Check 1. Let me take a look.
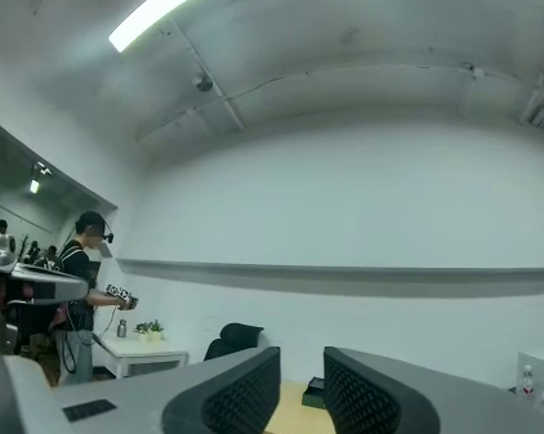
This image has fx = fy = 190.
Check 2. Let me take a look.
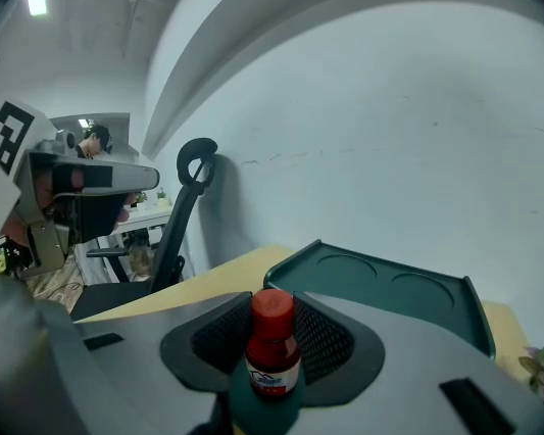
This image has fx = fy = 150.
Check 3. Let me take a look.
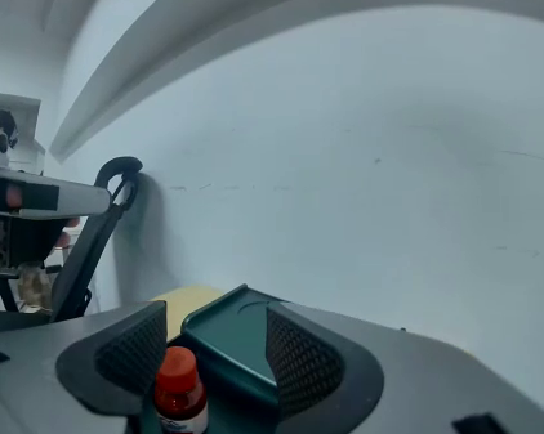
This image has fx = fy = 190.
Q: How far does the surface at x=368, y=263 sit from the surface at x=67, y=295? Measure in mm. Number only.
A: 588
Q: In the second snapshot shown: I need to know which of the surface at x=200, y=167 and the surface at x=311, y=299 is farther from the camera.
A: surface at x=200, y=167
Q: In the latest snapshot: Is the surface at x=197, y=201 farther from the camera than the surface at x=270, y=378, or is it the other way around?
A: surface at x=197, y=201
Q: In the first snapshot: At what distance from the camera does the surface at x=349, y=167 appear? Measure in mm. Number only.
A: 1418
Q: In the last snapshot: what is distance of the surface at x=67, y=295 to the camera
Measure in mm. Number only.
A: 253
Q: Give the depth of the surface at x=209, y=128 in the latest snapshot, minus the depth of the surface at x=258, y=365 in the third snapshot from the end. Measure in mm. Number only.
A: 347
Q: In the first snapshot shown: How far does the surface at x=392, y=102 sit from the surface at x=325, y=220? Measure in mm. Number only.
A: 1438
